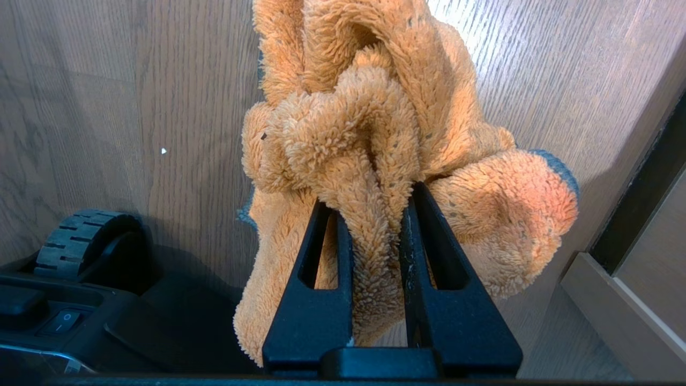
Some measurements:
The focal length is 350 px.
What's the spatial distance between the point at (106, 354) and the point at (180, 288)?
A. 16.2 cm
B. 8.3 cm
A
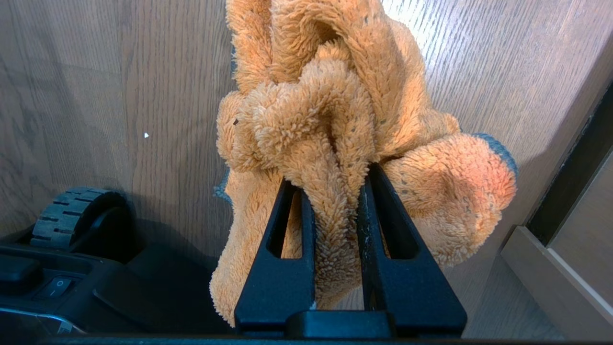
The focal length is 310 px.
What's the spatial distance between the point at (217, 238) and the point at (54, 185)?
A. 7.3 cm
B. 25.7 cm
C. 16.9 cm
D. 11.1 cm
B
